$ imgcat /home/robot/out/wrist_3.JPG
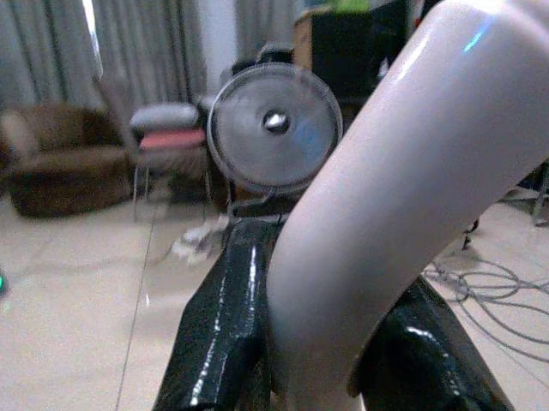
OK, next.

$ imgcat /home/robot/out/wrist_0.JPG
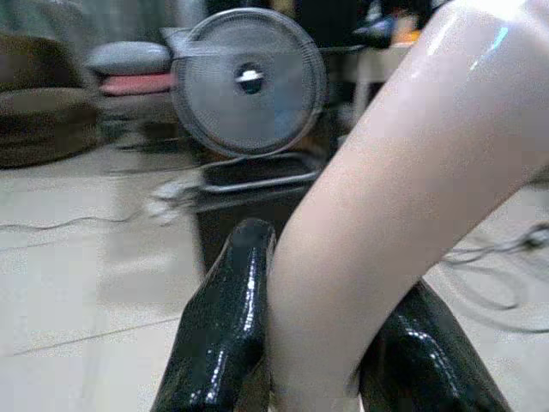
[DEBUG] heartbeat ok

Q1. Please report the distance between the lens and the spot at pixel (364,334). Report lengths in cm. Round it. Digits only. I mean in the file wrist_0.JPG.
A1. 6

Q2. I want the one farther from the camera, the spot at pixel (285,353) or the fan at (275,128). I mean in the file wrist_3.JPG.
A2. fan at (275,128)

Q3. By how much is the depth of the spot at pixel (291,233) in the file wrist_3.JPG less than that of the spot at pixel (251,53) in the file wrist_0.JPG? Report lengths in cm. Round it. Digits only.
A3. 89

